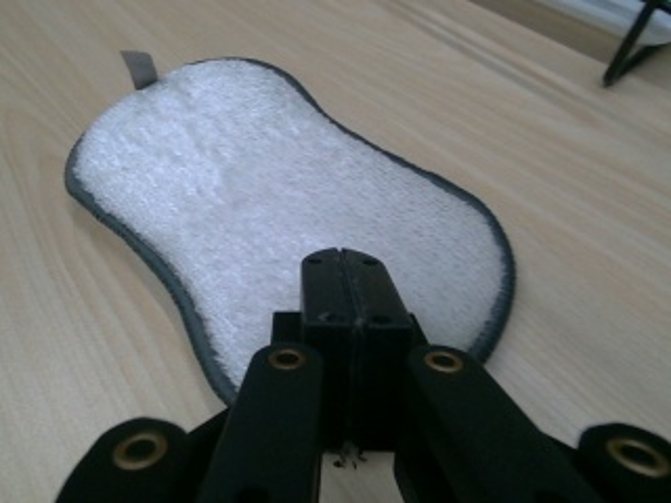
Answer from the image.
Operator: Which is the more faraway one, the pale wooden table at pixel column 7, row 315 or pixel column 374, row 137?
Robot: pixel column 374, row 137
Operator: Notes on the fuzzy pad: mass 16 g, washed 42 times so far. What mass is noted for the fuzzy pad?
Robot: 16 g
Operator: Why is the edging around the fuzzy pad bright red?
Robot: The edging isn't bright red; it's a dark grey.
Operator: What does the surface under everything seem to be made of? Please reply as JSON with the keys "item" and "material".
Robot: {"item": "table surface", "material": "wood or wood-effect laminate"}
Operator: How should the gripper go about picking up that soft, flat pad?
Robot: Open the jaws and pinch the pad gently by its edge, then lift it slowly since it may flex.
